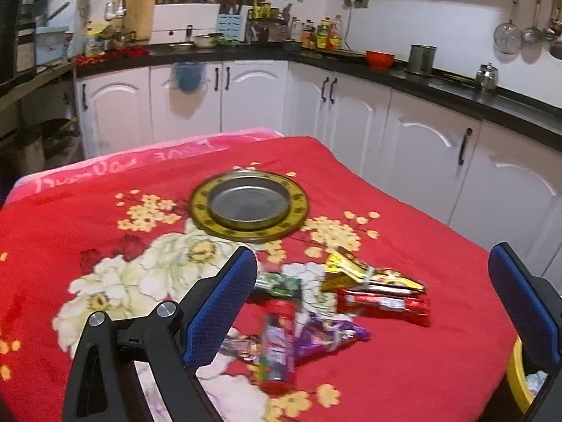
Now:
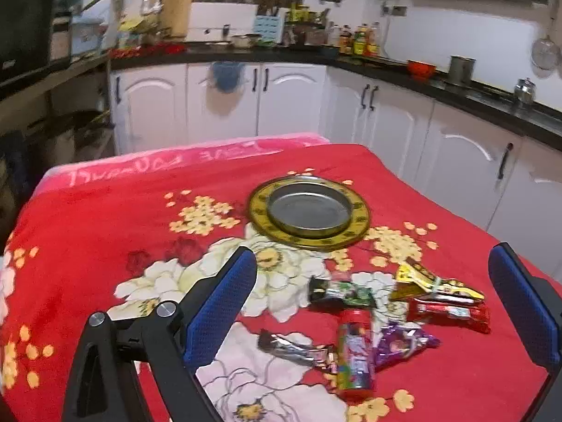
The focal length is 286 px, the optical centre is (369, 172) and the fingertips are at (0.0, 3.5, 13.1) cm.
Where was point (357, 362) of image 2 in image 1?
[274, 353]
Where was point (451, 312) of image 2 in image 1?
[383, 303]
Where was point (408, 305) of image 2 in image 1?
[337, 296]
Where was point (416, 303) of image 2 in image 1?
[344, 293]
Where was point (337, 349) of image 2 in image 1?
[260, 340]
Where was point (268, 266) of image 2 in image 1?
[201, 259]
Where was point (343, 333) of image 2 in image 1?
[264, 323]
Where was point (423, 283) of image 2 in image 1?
[355, 273]
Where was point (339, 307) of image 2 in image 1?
[264, 297]
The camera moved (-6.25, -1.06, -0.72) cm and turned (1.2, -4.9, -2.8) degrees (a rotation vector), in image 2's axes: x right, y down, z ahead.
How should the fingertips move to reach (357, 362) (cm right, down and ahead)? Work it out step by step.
In image 1: (274, 353)
Lens distortion: too large to triangulate
Depth by eye ≈ 21.5 cm
Right of the camera ≈ -1.1 cm
Down from the camera ≈ 17.0 cm
From the fingertips = (right, down, depth) − fingertips = (-1.1, 17.0, 21.5) − (0.0, 3.5, 13.1) = (-1.1, 13.5, 8.4) cm
If I closed now, would that point be between the fingertips? no
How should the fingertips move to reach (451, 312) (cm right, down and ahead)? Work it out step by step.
In image 1: (383, 303)
Lens distortion: too large to triangulate
Depth by eye ≈ 29.1 cm
Right of the camera ≈ 9.5 cm
Down from the camera ≈ 16.1 cm
From the fingertips = (right, down, depth) − fingertips = (9.5, 16.1, 29.1) − (0.0, 3.5, 13.1) = (9.5, 12.6, 16.0) cm
If I closed now, would that point be between the fingertips? no
